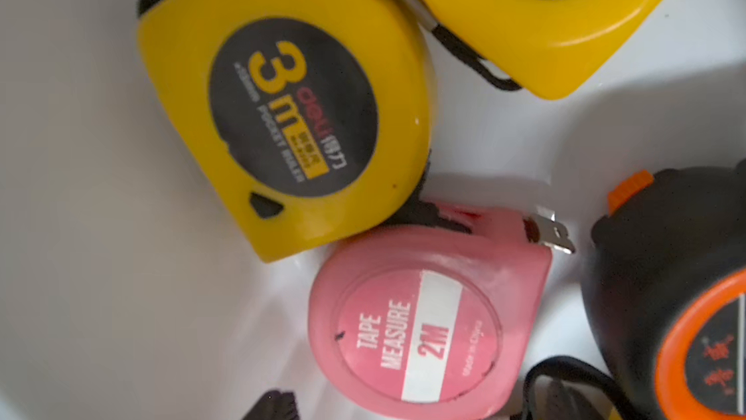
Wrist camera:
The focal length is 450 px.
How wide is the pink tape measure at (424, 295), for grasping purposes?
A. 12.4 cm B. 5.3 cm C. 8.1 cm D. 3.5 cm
B. 5.3 cm
